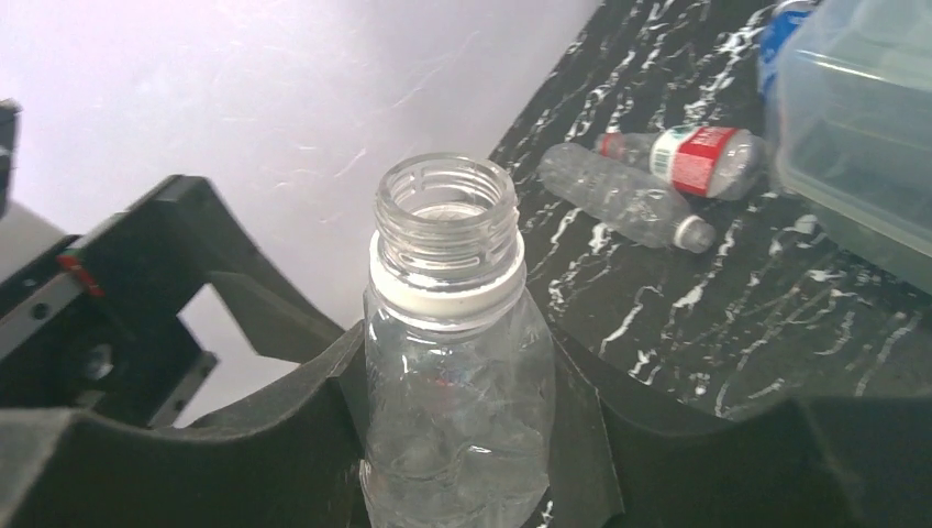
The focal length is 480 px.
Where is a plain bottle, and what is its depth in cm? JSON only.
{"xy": [457, 336], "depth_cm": 10.2}
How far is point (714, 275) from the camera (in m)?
0.430
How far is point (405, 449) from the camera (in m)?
0.108
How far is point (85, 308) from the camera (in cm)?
18.1
